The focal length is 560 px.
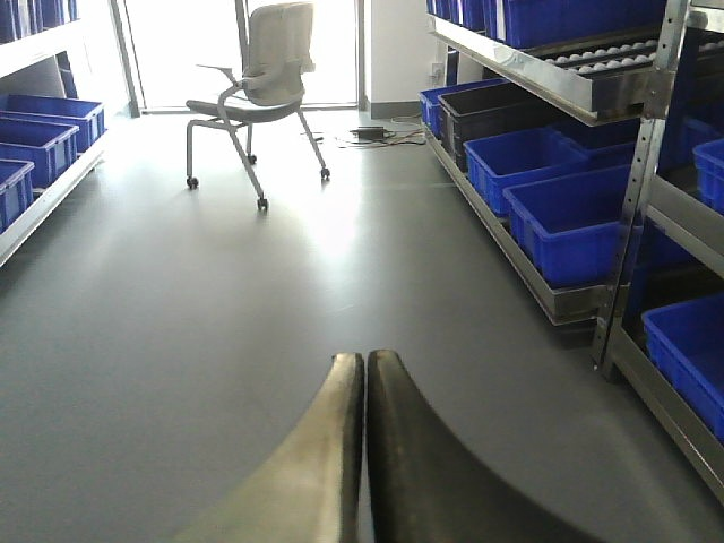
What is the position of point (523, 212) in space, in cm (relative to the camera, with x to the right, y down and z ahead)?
(51.1, -12.6, 176.5)

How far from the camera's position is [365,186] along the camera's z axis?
2.822m

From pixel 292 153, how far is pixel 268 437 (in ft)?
7.130

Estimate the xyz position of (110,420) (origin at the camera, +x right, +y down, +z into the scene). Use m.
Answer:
(-0.640, 0.431, 1.448)

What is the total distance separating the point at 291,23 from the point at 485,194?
1163 millimetres

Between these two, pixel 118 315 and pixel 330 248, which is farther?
pixel 330 248

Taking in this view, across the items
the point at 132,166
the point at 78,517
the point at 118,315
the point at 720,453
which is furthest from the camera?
the point at 132,166

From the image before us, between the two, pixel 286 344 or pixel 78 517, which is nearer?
pixel 78 517

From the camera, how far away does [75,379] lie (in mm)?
1595

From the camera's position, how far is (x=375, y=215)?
2.511 m

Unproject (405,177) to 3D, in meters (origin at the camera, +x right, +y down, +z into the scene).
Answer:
(0.234, -0.391, 2.913)

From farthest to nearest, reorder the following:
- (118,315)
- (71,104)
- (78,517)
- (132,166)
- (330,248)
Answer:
1. (132,166)
2. (71,104)
3. (330,248)
4. (118,315)
5. (78,517)

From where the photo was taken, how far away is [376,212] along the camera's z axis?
2547mm

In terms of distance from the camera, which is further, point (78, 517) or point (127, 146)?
point (127, 146)

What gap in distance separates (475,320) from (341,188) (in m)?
1.238

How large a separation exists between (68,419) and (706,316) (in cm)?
156.5

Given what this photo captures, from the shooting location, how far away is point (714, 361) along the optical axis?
1239 mm

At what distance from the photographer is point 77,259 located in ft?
7.280

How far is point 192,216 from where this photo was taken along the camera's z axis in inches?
100.33

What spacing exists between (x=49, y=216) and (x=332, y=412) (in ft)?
9.426

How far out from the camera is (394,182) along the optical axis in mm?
2856

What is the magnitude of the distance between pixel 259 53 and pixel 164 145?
1.311 m

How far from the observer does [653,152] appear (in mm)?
1154
